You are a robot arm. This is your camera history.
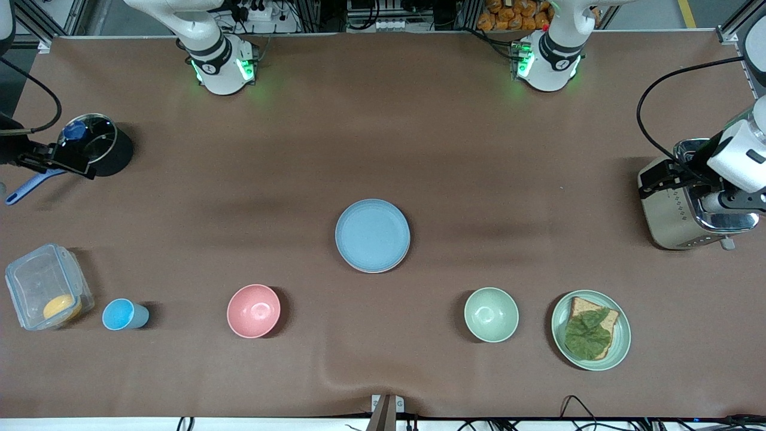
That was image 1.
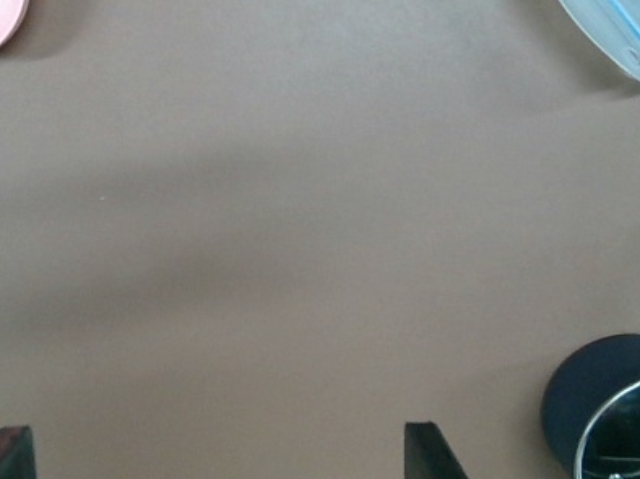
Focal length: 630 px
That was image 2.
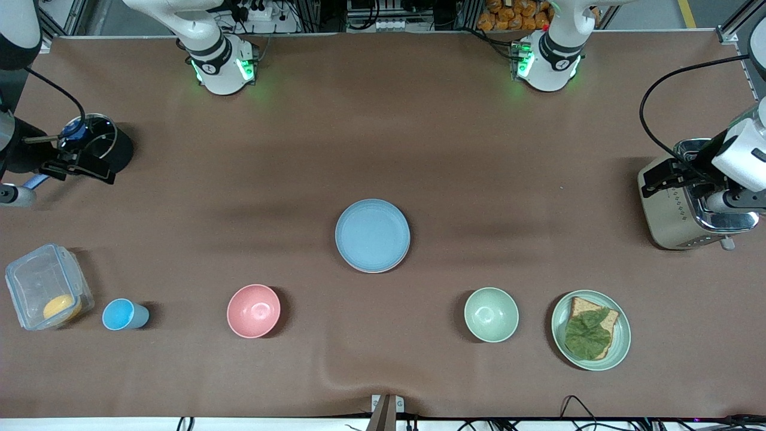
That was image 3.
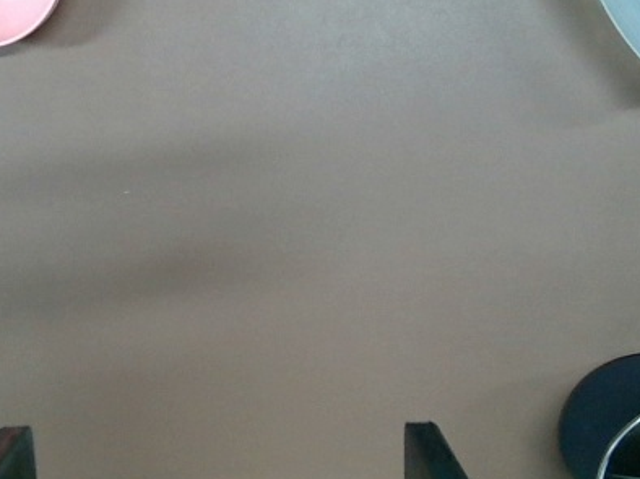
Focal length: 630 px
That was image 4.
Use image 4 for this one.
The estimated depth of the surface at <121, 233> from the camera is 556 millimeters.
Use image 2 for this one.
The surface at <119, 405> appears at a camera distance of 608 millimeters.
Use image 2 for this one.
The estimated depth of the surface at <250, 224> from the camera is 571 millimeters.
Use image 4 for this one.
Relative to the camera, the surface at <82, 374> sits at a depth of 589 millimeters.
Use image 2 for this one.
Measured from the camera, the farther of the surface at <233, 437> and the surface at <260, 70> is the surface at <233, 437>.
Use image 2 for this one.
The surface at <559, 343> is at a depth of 621 millimeters.
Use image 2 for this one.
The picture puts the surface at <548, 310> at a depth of 612 millimeters.
